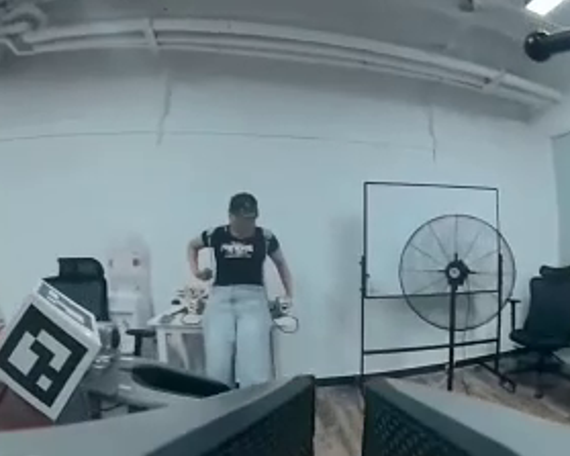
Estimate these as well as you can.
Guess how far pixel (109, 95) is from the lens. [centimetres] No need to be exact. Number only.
247
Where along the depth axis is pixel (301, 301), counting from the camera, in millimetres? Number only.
2468
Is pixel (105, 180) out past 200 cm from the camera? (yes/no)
yes
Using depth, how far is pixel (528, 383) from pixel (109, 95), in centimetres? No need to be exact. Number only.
433
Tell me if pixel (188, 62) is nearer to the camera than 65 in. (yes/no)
no
